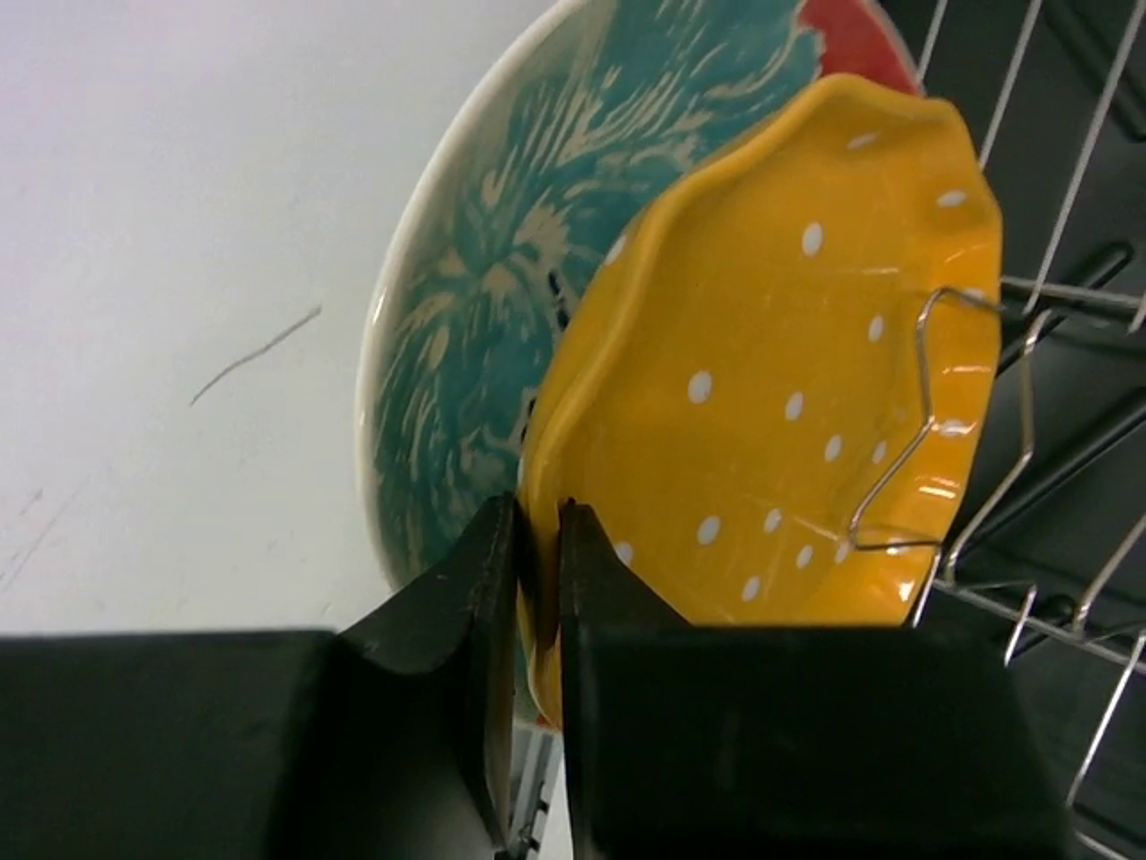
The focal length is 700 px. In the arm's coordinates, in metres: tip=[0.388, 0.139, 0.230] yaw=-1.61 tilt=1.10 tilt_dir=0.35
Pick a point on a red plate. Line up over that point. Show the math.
Red plate: pixel (860, 43)
Going straight down, the gripper lands at: (623, 514)
Error right in the picture ≈ 0.051 m
Error up in the picture ≈ 0.125 m
Picture right, in the arm's axes = (cos(yaw), sin(yaw)) = (cos(-1.61), sin(-1.61)) = (-0.039, -0.999)
Picture up, in the arm's axes = (-sin(yaw), cos(yaw)) = (0.999, -0.039)
Move = error right * picture right + error up * picture up = 0.051 * (-0.039, -0.999) + 0.125 * (0.999, -0.039) = (0.123, -0.056) m
New position = tip + move = (0.388, 0.139) + (0.123, -0.056) = (0.511, 0.083) m
Length of the move = sqrt(0.123^2 + (-0.056)^2) = 0.135 m
Lined up already (within 0.02 m)? 0.135 >= 0.02, so no
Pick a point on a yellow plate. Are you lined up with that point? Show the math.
Yellow plate: pixel (788, 412)
Going straight down, the gripper lands at: (623, 514)
Error right in the picture ≈ 0.026 m
Error up in the picture ≈ 0.027 m
Picture right, in the arm's axes = (cos(yaw), sin(yaw)) = (cos(-1.61), sin(-1.61)) = (-0.039, -0.999)
Picture up, in the arm's axes = (-sin(yaw), cos(yaw)) = (0.999, -0.039)
Move = error right * picture right + error up * picture up = 0.026 * (-0.039, -0.999) + 0.027 * (0.999, -0.039) = (0.026, -0.027) m
New position = tip + move = (0.388, 0.139) + (0.026, -0.027) = (0.414, 0.112) m
Length of the move = sqrt(0.026^2 + (-0.027)^2) = 0.037 m
Lined up (within 0.02 m)? 0.037 >= 0.02, so no
